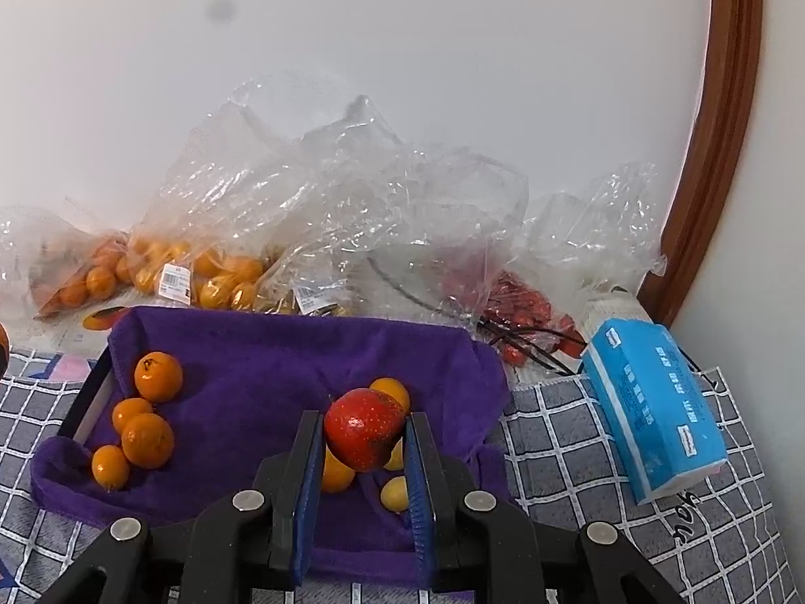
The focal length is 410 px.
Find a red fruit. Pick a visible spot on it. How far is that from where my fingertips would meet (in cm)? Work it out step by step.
Where the fingertips would meet: at (367, 432), depth ≈ 12.9 cm
Red fruit: at (364, 428), depth ≈ 10.7 cm
Forward = object depth - fingertip depth = 10.7 - 12.9 = -2.2 cm
Right of the fingertips ≈ -0.1 cm
Down from the fingertips ≈ -0.8 cm
Total distance = √(forward² + right² + down²) = √((-2.2)² + (-0.1)² + (-0.8)²) = 2.3 cm
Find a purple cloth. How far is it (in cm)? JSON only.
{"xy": [252, 361], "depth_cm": 35.4}
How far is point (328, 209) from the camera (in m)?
0.360
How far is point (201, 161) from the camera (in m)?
0.356
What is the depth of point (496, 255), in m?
0.321
